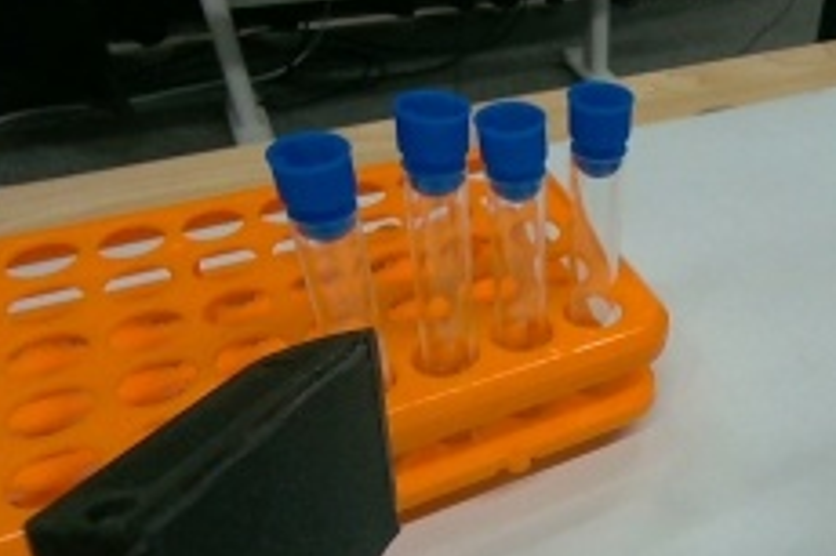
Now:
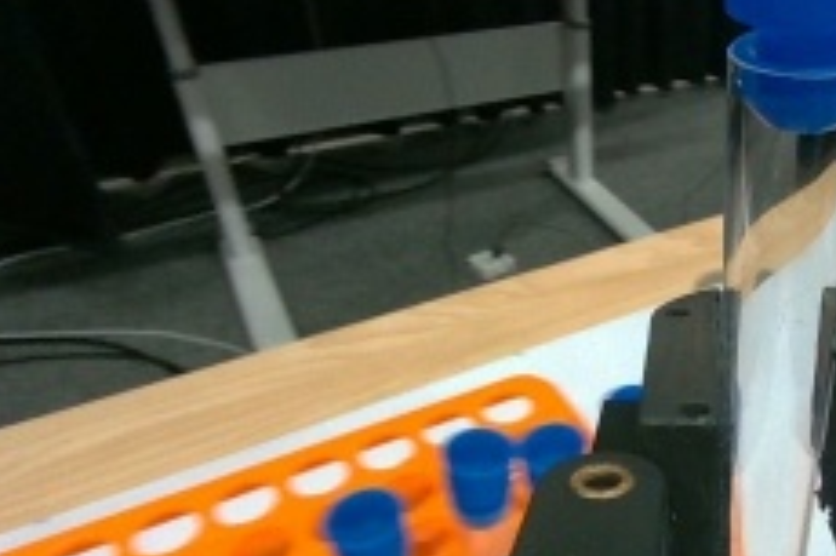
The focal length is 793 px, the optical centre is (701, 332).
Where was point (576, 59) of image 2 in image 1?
out of view
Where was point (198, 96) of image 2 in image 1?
out of view
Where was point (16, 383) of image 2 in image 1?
hidden
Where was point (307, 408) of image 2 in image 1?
hidden
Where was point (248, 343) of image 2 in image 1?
hidden
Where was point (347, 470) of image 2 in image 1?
hidden
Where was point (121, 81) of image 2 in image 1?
out of view
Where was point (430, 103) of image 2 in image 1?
out of view
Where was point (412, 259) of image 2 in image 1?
hidden
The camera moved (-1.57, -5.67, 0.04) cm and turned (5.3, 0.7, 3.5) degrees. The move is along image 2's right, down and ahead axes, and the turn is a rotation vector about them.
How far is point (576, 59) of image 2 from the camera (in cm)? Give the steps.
Same point in image 1: out of view, so can't triangulate
Depth ~ 172.6 cm
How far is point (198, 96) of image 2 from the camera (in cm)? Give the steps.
Same point in image 1: out of view, so can't triangulate
Depth ~ 137.1 cm
